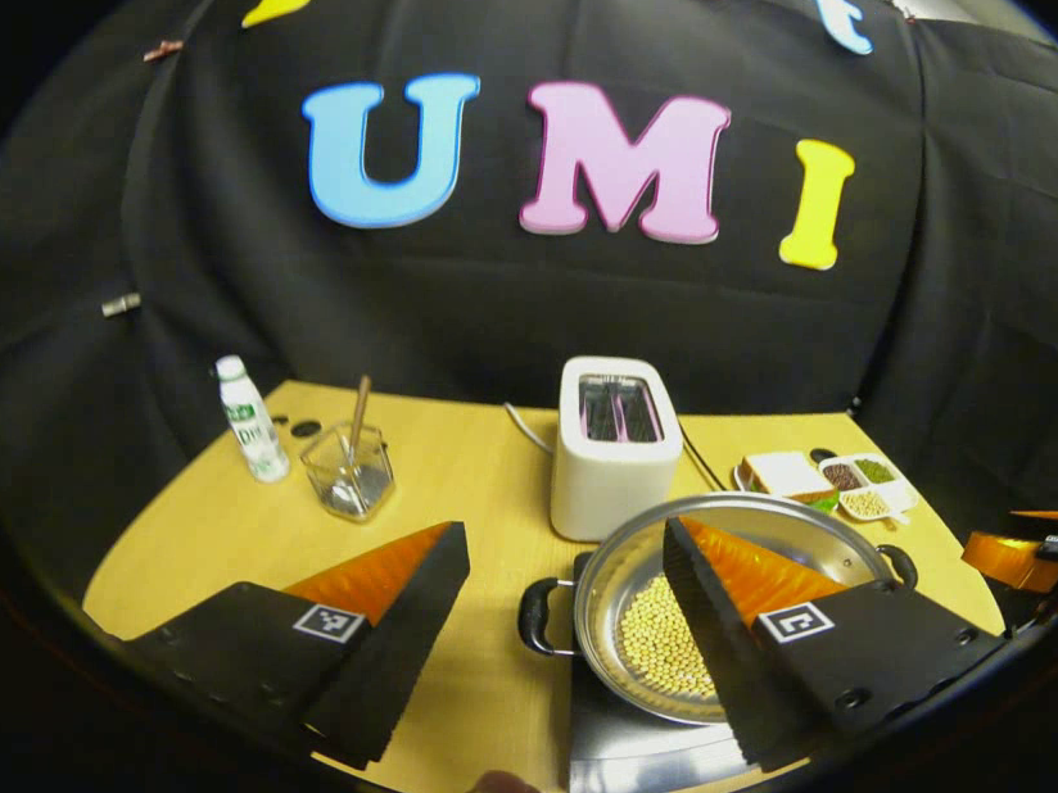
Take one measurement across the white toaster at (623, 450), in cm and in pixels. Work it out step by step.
Actual span ≈ 11.4 cm
Edges: (556, 444), (678, 456)
Apparent span = √((678 - 556)² + (456 - 444)²) = 123 px
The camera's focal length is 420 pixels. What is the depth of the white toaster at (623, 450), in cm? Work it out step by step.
Depth = focal length · actual span / apparent span = 420 · 11.4 / 123 = 38.9 cm
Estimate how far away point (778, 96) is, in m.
0.592
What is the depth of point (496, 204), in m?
0.673
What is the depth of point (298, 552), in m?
0.334
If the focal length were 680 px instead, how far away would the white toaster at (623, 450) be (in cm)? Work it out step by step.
Depth = focal length · actual span / apparent span = 680 · 11.4 / 123 = 63.0 cm
